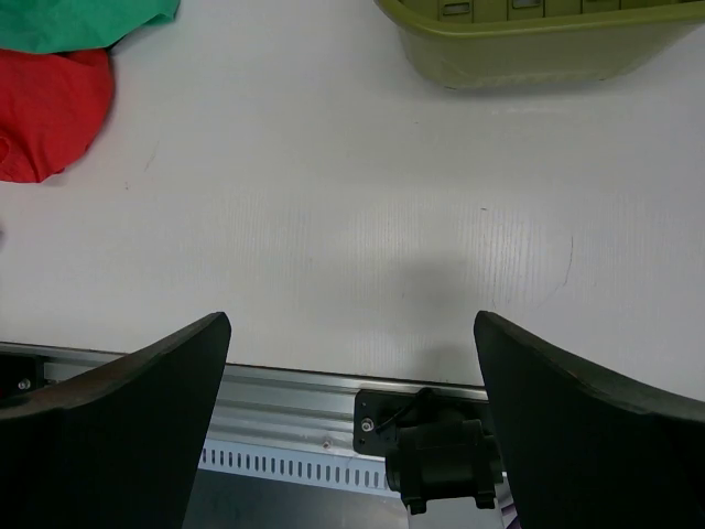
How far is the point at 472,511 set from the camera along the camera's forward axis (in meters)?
0.288

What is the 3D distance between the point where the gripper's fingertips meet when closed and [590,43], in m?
0.291

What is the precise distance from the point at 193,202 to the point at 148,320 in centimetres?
15.5

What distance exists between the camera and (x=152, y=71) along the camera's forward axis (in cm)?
50.0

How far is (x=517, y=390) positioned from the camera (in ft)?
0.371

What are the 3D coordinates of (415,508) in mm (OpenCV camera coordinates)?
(43, 167, 298)

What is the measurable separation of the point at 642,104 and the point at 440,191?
20.6 cm

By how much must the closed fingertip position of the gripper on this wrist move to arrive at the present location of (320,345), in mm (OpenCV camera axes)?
(-36, 66, 331)

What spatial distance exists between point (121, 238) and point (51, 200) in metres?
0.112

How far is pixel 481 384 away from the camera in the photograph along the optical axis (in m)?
0.450

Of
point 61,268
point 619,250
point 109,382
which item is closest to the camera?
point 109,382

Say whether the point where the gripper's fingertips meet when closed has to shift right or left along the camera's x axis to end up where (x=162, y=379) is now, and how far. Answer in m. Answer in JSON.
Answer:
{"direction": "left", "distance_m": 0.043}

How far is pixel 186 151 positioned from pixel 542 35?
1.264 ft

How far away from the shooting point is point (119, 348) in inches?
20.95

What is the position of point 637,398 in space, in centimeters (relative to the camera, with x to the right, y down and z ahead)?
(5.0, 2.3, 7.5)

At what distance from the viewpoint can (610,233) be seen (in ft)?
1.372

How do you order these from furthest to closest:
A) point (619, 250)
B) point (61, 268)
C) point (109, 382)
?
point (61, 268)
point (619, 250)
point (109, 382)

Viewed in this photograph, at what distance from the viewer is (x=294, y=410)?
0.490 metres

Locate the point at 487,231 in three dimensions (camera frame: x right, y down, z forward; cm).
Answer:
(13.7, -3.9, 43.9)

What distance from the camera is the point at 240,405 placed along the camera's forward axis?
1.650 ft

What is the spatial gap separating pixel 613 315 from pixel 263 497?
0.434 metres

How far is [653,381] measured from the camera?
1.380 ft

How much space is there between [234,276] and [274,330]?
78mm

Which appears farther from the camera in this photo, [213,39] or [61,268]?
[61,268]

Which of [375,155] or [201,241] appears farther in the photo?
[201,241]

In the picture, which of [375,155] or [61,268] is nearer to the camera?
[375,155]

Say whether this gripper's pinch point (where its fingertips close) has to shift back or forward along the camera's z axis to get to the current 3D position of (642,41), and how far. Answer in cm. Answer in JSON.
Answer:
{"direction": "forward", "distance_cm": 15.2}
